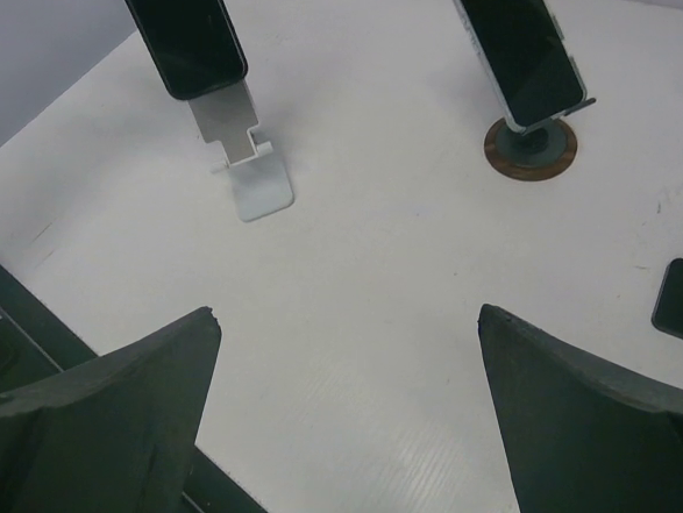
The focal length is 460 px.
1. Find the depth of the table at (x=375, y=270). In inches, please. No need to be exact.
Depth: 18 inches.
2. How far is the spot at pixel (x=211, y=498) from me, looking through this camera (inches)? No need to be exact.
15 inches from the camera.
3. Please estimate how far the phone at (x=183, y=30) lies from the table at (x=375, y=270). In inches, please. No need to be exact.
Somewhere around 11 inches.
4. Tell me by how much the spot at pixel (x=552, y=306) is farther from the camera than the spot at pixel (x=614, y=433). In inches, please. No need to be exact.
Just about 13 inches.
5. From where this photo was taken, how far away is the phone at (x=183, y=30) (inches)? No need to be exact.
About 15 inches.
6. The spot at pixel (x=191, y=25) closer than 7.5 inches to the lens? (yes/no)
no
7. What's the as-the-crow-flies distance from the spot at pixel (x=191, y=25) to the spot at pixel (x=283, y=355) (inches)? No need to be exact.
It's about 12 inches.
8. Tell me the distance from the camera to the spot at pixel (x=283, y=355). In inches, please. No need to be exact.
It's about 17 inches away.
